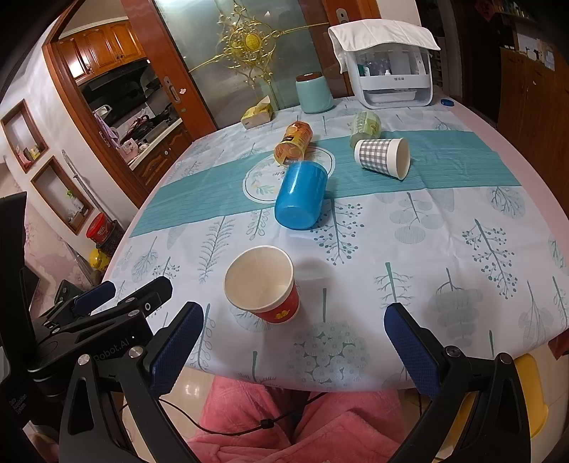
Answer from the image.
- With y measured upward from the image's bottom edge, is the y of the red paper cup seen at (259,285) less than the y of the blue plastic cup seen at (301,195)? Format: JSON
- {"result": "yes"}
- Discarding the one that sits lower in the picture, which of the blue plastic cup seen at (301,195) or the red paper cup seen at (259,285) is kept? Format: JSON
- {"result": "the blue plastic cup"}
